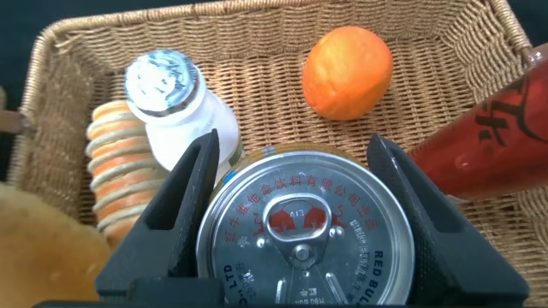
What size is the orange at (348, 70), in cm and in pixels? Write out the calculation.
Physical span ≈ 7.4 cm
Endpoints: (311, 108), (380, 39)
Span in the image = √((380 − 311)² + (108 − 39)²) = 98 px
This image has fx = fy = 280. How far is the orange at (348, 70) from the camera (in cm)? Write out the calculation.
Distance = focal length × physical span / span in the image = 280 × 7.4 / 98 = 21.1 cm
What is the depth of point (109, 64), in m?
0.281
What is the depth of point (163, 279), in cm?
6.5
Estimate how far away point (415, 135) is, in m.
0.263
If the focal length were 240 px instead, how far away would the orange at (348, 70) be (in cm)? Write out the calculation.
Distance = focal length × physical span / span in the image = 240 × 7.4 / 98 = 18.1 cm
